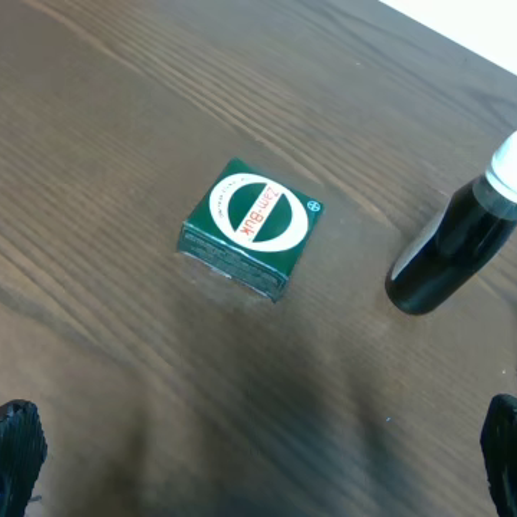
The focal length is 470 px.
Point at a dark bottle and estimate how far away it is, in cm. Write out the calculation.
Pixel: (460, 239)
Edge pixels: (451, 200), (500, 246)
Size in pixels = √((500 - 451)² + (246 - 200)²) = 67 px
Real size ≈ 3.3 cm
Depth = focal length · real size / size in pixels = 470 · 3.3 / 67 = 23.1 cm
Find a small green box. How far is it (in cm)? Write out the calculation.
Pixel: (246, 229)
Edge pixels: (200, 201), (301, 253)
Size in pixels = √((301 - 200)² + (253 - 201)²) = 114 px
Real size ≈ 6.1 cm
Depth = focal length · real size / size in pixels = 470 · 6.1 / 114 = 25.1 cm
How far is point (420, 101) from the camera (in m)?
0.43
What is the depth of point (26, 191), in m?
0.26
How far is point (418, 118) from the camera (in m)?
0.41
